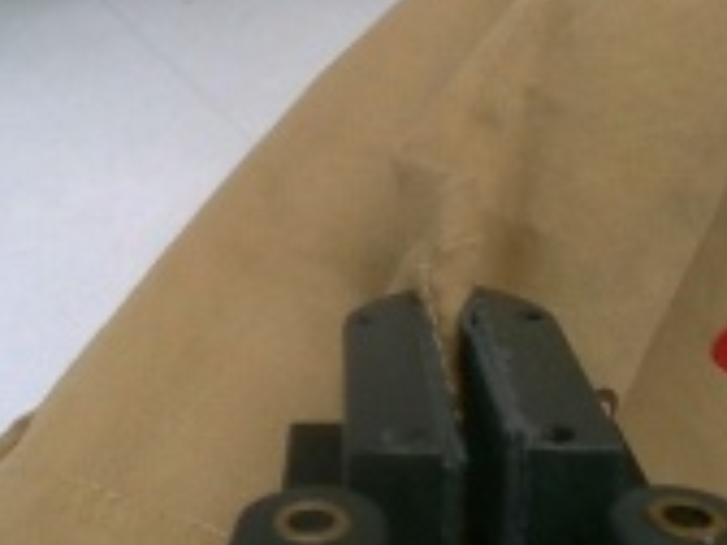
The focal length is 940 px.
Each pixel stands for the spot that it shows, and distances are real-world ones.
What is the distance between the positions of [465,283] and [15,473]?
94mm

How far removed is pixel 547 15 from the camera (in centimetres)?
15.7

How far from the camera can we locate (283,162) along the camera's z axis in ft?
0.679

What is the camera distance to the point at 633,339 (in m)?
0.129

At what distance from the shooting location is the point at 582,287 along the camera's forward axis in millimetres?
128

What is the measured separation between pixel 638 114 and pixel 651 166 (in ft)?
0.034

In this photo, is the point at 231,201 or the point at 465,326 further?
the point at 231,201

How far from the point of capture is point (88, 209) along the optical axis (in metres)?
0.212

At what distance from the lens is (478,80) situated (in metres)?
0.146

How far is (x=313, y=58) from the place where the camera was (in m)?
0.232

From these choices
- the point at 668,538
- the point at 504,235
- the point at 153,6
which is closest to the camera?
the point at 668,538

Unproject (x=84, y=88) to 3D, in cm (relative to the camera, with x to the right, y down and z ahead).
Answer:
(-7.0, -4.6, 23.6)

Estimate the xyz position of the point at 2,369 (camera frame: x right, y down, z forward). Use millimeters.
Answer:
(-74, 20, 190)

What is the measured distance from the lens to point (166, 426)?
6.77 inches

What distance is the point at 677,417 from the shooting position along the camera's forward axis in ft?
0.536

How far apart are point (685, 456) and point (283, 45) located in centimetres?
13.9

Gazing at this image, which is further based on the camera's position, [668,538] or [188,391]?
[188,391]

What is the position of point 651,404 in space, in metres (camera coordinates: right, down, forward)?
(0.051, 0.023, 0.165)

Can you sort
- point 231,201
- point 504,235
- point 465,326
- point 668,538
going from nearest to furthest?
point 668,538 < point 465,326 < point 504,235 < point 231,201

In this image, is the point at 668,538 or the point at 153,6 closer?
the point at 668,538

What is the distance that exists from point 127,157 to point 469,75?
10.2 centimetres

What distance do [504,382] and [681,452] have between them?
8.6 cm
